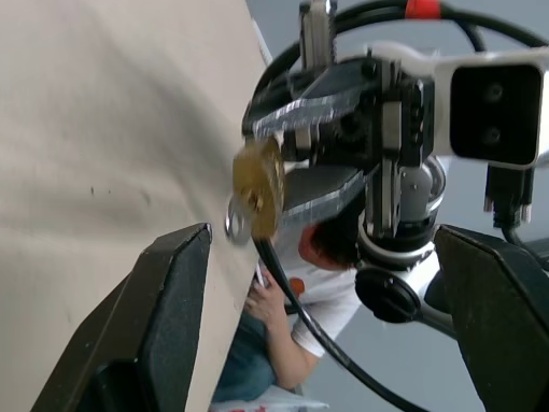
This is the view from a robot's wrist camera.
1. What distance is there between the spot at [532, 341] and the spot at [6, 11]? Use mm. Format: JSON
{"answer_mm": 195}
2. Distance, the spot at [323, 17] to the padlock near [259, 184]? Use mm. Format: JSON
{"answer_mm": 88}
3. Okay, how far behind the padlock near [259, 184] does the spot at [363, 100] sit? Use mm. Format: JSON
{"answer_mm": 56}
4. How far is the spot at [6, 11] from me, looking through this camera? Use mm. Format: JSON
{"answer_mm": 161}
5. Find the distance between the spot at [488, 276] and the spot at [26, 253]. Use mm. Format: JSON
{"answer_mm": 136}
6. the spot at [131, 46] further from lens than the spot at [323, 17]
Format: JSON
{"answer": true}
